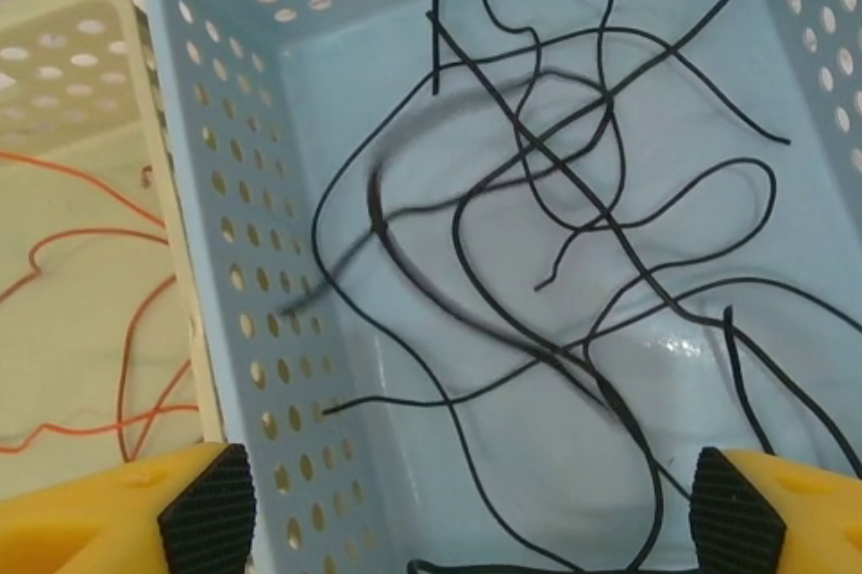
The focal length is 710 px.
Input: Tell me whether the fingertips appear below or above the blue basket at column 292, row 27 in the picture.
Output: The fingertips appear below the blue basket at column 292, row 27 in the picture.
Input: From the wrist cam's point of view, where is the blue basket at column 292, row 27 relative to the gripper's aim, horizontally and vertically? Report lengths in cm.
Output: Needs 7.2 centimeters to the left and 1.6 centimeters up to point at the blue basket.
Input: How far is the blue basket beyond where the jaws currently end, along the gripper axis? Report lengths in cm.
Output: 21.5 centimeters forward.
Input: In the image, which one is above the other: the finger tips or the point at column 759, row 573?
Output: In the image, the finger tips are above the point at column 759, row 573.
